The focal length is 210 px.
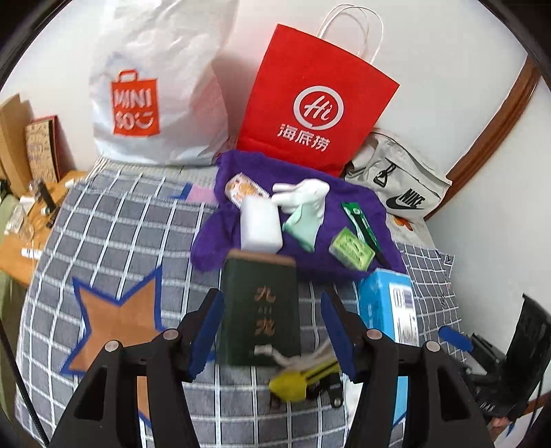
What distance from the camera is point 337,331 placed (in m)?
0.087

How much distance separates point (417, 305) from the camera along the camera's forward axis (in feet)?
1.107

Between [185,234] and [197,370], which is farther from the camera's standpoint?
[185,234]

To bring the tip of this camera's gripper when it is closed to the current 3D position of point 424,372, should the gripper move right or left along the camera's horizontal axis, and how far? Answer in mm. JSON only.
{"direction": "right", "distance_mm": 56}

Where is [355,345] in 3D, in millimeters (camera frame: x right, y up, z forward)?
(32, -41, 70)

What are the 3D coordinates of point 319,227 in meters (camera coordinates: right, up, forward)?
(0.079, 0.021, 0.348)

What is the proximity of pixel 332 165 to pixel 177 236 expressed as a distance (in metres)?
0.320

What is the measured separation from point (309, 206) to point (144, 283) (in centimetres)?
24.5

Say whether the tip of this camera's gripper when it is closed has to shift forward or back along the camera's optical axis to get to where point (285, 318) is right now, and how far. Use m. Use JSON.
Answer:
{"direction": "forward", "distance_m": 0.065}

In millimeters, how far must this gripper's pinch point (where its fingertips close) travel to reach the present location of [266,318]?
71

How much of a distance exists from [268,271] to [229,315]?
0.062 m

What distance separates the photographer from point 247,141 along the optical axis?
14.27 inches

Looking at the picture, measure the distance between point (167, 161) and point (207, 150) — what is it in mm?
68

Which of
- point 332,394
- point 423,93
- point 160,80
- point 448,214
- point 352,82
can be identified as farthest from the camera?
point 448,214

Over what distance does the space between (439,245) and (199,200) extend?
797mm

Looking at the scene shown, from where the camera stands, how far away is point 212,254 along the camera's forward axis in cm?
23.5

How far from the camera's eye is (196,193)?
0.314 meters

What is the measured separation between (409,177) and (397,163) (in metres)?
0.051

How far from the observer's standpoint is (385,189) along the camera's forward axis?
42.8cm

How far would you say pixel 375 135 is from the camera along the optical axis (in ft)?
1.230

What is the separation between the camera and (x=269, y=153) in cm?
38.3

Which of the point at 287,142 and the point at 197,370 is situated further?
the point at 287,142

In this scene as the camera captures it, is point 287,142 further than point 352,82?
Yes

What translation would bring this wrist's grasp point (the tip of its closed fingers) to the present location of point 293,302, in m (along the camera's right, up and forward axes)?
(0.022, -0.029, 0.079)

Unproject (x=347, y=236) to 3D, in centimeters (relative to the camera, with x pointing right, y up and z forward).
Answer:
(12.5, 0.5, 33.9)

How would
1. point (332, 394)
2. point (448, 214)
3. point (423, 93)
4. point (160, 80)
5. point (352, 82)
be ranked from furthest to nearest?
point (448, 214) → point (423, 93) → point (352, 82) → point (332, 394) → point (160, 80)

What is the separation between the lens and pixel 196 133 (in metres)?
0.274
